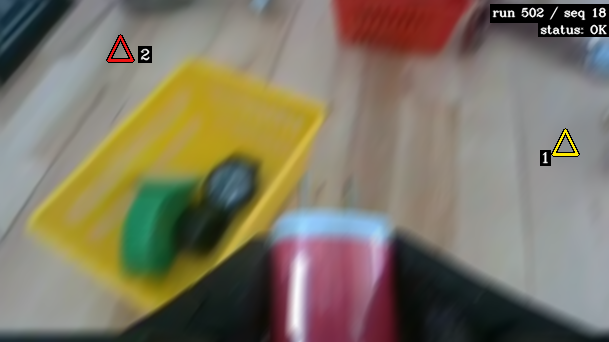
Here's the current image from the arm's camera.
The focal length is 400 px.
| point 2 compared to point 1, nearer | point 1 |
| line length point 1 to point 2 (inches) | 15.5 |
